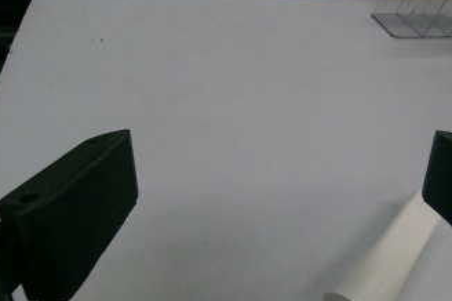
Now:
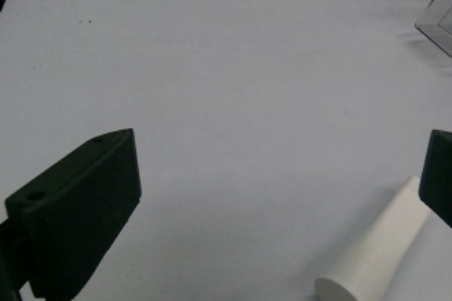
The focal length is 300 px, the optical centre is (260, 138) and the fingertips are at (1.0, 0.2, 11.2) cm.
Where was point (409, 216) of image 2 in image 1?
[415, 231]
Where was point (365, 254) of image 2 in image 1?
[373, 269]
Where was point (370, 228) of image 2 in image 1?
[376, 243]
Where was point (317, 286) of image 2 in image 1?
[326, 300]
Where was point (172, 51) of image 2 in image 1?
[179, 67]
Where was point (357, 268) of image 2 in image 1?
[365, 283]
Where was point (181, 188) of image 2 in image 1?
[191, 203]
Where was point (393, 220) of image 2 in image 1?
[399, 234]
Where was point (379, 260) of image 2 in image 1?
[387, 274]
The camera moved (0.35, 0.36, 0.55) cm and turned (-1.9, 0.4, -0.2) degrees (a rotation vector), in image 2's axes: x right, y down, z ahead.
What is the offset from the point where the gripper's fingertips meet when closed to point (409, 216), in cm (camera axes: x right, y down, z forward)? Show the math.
In image 1: (415, 231)
Lens distortion: small
With the camera's turn undone = (415, 231) rotated by (1.9, -0.4, 0.2) degrees = (411, 220)
Shift in y = 220 − 216 = 4 px, too small to triangulate
Estimated depth ≈ 16.2 cm
Right of the camera = (x − centre x) × depth / focal length = (409 − 260) × 16.2 / 300 = 8.0 cm
Down from the camera = (y − centre y) × depth / focal length = (216 − 138) × 16.2 / 300 = 4.2 cm
Offset = (right, down, depth) − fingertips = (8.0, 4.2, 16.2) − (1.0, 0.2, 11.2) = (7.0, 4.0, 5.0) cm
Would the fingertips close on that exact spot? no
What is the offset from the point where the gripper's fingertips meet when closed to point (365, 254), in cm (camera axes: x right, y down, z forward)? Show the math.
In image 1: (373, 269)
Lens distortion: small
With the camera's turn undone = (373, 269) rotated by (1.9, -0.4, 0.2) degrees = (369, 257)
Shift in x = 369 − 365 = 4 px, too small to triangulate
Estimated depth ≈ 14.0 cm
Right of the camera = (x − centre x) × depth / focal length = (365 − 260) × 14.0 / 300 = 4.9 cm
Down from the camera = (y − centre y) × depth / focal length = (254 − 138) × 14.0 / 300 = 5.4 cm
Offset = (right, down, depth) − fingertips = (4.9, 5.4, 14.0) − (1.0, 0.2, 11.2) = (3.9, 5.2, 2.8) cm
Would the fingertips close on that exact spot? no
